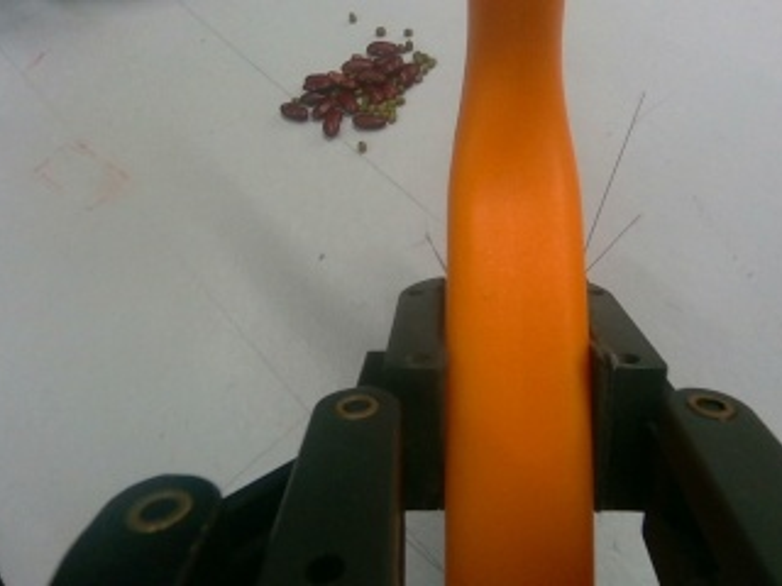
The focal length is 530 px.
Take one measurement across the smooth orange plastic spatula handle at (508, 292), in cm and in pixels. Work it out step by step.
Physical size ~ 2.2 cm
Edges: (448, 292), (585, 292)
Apparent size = 585 - 448 = 137 px
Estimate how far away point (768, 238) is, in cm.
22.5
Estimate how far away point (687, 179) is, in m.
0.24
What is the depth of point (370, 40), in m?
0.29
